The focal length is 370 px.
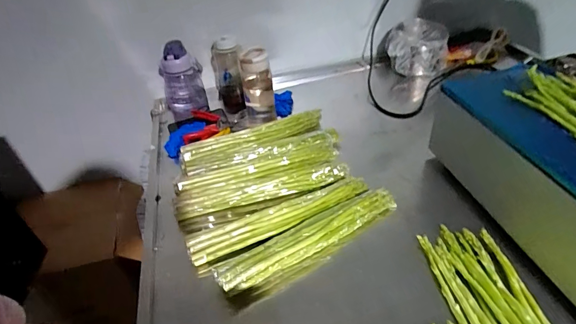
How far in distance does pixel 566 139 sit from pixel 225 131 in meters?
0.688

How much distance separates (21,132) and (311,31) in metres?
0.952

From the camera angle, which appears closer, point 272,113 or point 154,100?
point 272,113

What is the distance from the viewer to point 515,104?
0.663 meters

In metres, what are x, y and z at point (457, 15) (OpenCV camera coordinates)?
(0.530, -0.460, 1.244)

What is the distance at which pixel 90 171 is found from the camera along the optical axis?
4.029ft

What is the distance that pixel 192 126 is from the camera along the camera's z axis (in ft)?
3.193

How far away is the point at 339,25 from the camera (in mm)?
1334

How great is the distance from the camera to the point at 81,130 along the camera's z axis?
1.092 meters

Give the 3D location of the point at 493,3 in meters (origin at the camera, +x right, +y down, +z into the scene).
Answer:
(0.638, -0.493, 1.245)

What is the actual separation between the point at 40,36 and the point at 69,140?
44.4cm

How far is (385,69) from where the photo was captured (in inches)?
47.11

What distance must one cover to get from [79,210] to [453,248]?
110.4 centimetres

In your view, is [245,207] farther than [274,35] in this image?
No

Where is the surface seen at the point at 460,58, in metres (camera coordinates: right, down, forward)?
(0.510, -0.304, 1.167)

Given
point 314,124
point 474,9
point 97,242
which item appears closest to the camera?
point 314,124

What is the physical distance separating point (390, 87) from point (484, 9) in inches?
15.66

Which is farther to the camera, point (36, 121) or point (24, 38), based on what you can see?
point (36, 121)

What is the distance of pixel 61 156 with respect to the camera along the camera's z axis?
115.4 centimetres

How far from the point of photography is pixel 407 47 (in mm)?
1093

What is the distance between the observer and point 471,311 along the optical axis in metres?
0.542

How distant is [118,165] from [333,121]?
73.3cm

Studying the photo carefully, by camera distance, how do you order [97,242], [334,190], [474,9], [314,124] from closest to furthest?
[334,190], [314,124], [97,242], [474,9]
